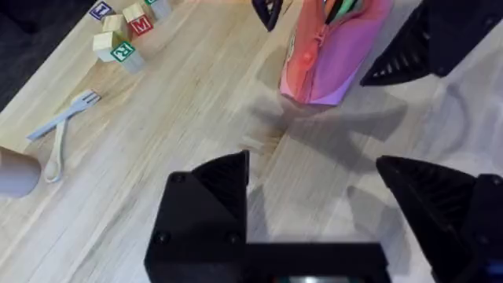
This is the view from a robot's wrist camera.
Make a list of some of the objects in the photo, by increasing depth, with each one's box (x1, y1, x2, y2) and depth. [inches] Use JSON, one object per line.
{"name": "pink zipper pouch", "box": [280, 0, 392, 105], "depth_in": 12.1}
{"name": "wooden letter block", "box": [111, 42, 145, 74], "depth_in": 16.0}
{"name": "fork", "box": [27, 90, 101, 141], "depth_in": 16.0}
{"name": "wooden letter block", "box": [93, 31, 122, 62], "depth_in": 16.5}
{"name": "wooden letter block", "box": [123, 3, 153, 36], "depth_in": 16.9}
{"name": "wooden letter block", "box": [102, 14, 130, 41], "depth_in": 16.9}

